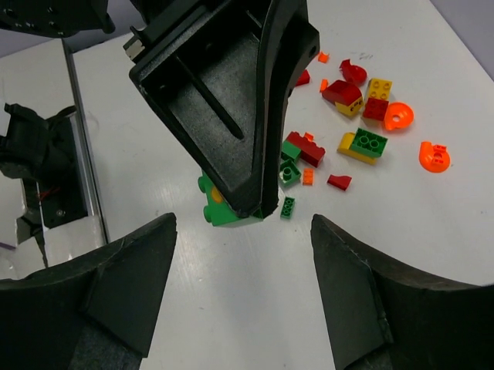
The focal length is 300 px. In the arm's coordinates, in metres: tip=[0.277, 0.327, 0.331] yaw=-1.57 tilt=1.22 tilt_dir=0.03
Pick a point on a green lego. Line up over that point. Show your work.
Green lego: pixel (367, 144)
Where the gripper would land: (242, 221)
Error right in the image: about 0.155 m
Error up in the image: about 0.181 m
Image right, in the arm's axes = (cos(yaw), sin(yaw)) = (cos(-1.57), sin(-1.57)) = (0.001, -1.000)
Image up, in the arm's axes = (-sin(yaw), cos(yaw)) = (1.000, 0.001)
Move = error right * image right + error up * image up = 0.155 * (0.001, -1.000) + 0.181 * (1.000, 0.001) = (0.181, -0.155) m
New position = tip + move = (0.277, 0.327) + (0.181, -0.155) = (0.458, 0.172) m
Distance to move = sqrt(0.181^2 + (-0.155)^2) = 0.238 m
Lined up to begin with (within 0.02 m)? 0.238 >= 0.02, so no
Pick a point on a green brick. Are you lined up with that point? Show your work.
Green brick: pixel (290, 175)
Where the gripper would land: (242, 221)
Error right in the image: about 0.037 m
Error up in the image: about 0.141 m
Image right, in the arm's axes = (cos(yaw), sin(yaw)) = (cos(-1.57), sin(-1.57)) = (0.001, -1.000)
Image up, in the arm's axes = (-sin(yaw), cos(yaw)) = (1.000, 0.001)
Move = error right * image right + error up * image up = 0.037 * (0.001, -1.000) + 0.141 * (1.000, 0.001) = (0.141, -0.037) m
New position = tip + move = (0.277, 0.327) + (0.141, -0.037) = (0.418, 0.290) m
Distance to move = sqrt(0.141^2 + (-0.037)^2) = 0.146 m
Lined up (within 0.02 m)? 0.146 >= 0.02, so no
